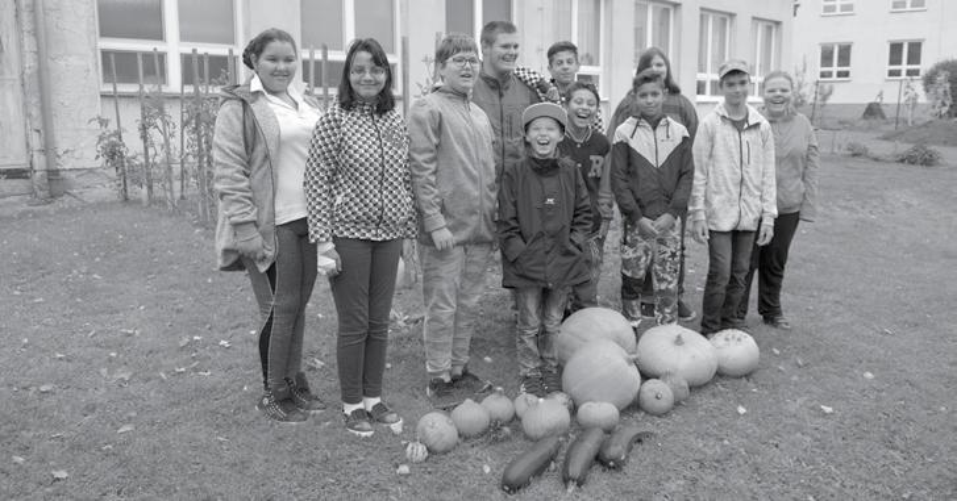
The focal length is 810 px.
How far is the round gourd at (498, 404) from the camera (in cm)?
466.8
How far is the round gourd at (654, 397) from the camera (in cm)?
494.9
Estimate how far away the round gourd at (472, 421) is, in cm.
452.7
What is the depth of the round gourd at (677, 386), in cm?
510.2
